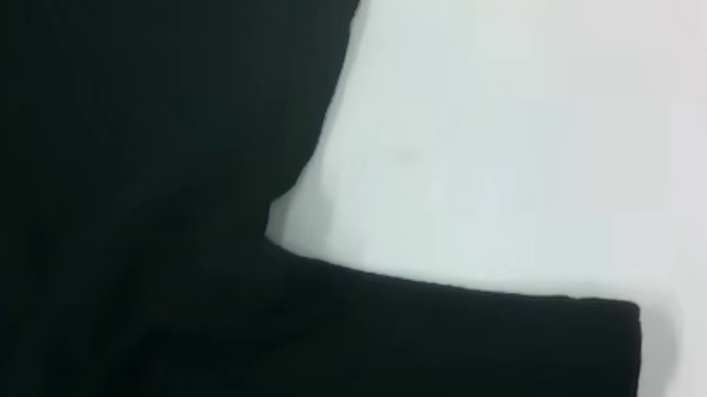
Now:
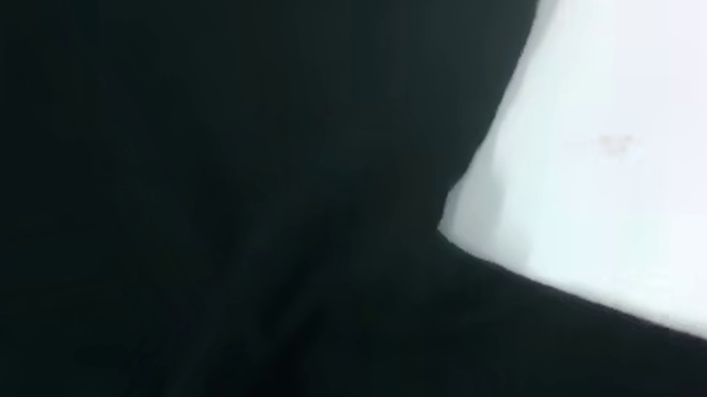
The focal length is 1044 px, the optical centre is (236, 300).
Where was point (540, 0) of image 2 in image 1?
[353, 20]
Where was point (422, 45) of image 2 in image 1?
[241, 62]
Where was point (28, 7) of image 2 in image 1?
out of view
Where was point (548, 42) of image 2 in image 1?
[360, 59]
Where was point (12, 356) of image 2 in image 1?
out of view
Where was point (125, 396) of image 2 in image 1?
out of view
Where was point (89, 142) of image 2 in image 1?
out of view
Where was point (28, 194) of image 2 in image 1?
out of view
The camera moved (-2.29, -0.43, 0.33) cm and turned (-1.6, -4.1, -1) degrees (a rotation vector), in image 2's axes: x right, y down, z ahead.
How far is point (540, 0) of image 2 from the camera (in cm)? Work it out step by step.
In image 1: (353, 20)
Lens distortion: small
Without the rotation = (353, 20) rotated by (1.6, 4.1, 1) degrees = (436, -12)
Shift in x = 436 − 540 = -104 px
Pixels from centre = 436 − 236 = 200 px
Depth = (focal length × move right − pixels from centre × move ahead) ÷ shift = (1044 × (-2.29) − 200 × 0.33) ÷ (-104) = (-2390.76 − 66) ÷ (-104) = -2456.76 ÷ (-104) = 23.6 cm
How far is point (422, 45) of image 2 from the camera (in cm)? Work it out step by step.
In image 1: (241, 62)
Lens distortion: small
Without the rotation = (241, 62) rotated by (1.6, 4.1, 1) degrees = (321, 31)
Shift in x = 321 − 422 = -101 px
Pixels from centre = 321 − 236 = 85 px
Depth = (focal length × move right − pixels from centre × move ahead) ÷ shift = (1044 × (-2.29) − 85 × 0.33) ÷ (-101) = (-2390.76 − 28.05) ÷ (-101) = -2418.81 ÷ (-101) = 23.9 cm
